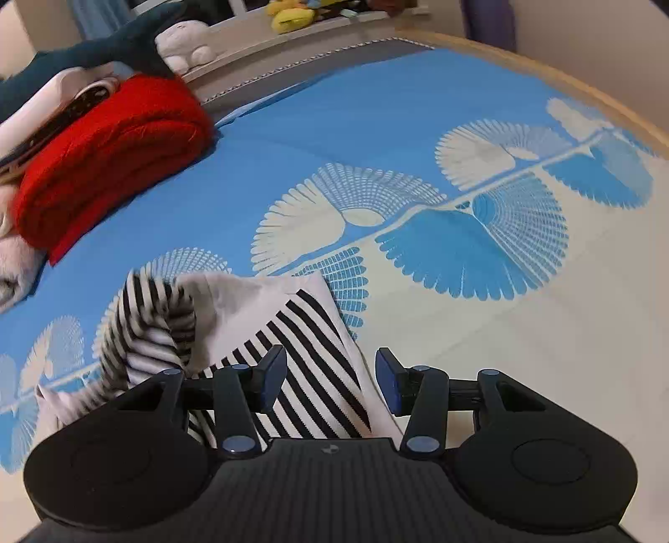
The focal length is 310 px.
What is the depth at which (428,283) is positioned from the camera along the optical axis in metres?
0.311

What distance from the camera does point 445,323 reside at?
28.1 cm

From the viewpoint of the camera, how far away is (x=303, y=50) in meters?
0.903

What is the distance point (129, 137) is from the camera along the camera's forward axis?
0.489 metres

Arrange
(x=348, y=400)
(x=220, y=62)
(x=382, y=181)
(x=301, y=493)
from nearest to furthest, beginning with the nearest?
(x=301, y=493) → (x=348, y=400) → (x=382, y=181) → (x=220, y=62)

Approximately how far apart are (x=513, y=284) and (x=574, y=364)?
106 millimetres

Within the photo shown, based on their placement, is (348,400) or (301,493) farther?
(348,400)

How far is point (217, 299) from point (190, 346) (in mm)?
62

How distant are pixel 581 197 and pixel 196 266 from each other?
1.830ft

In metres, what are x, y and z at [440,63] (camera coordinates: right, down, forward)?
(0.304, -0.610, 0.677)

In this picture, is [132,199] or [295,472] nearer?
[295,472]

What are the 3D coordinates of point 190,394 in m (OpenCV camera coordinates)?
(-0.042, 0.034, 0.083)

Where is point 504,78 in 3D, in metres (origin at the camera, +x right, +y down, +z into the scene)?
(0.431, -0.505, 0.562)

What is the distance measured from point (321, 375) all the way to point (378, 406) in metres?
0.056

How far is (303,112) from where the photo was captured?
24.92 inches

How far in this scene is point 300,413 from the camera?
251 millimetres

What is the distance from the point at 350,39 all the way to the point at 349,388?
3.963 ft

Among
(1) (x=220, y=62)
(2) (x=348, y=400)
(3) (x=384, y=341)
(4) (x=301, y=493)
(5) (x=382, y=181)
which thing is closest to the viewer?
(4) (x=301, y=493)

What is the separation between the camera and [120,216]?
0.593 metres

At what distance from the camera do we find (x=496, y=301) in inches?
10.92

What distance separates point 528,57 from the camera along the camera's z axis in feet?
2.500

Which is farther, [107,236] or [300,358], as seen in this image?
[107,236]

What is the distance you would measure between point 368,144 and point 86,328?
57.5cm
